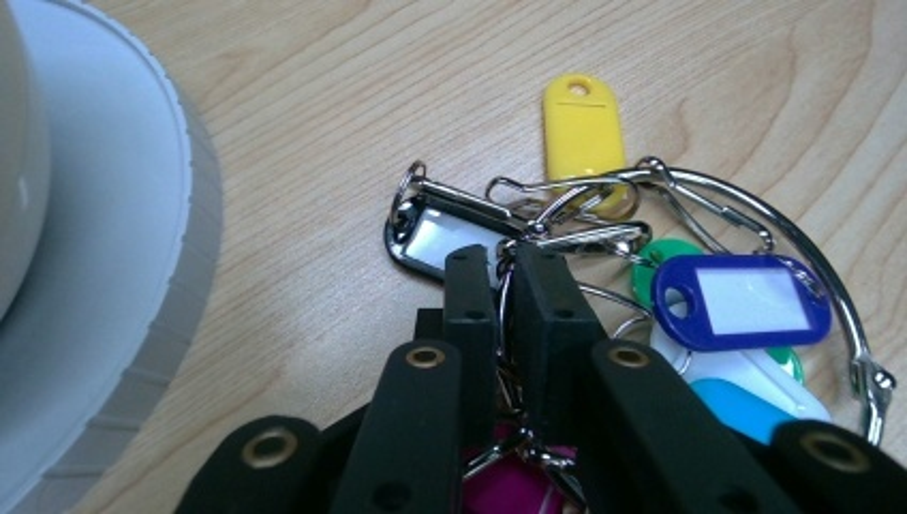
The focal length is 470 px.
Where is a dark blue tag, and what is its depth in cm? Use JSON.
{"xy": [743, 298], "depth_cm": 10.2}
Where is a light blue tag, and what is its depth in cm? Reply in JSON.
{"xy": [749, 403], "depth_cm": 7.9}
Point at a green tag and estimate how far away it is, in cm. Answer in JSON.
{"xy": [655, 264], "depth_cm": 11.3}
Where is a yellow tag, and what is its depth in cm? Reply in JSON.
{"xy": [582, 123], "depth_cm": 13.2}
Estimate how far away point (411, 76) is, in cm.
14.2
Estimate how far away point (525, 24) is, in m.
0.15
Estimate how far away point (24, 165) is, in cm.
7.4
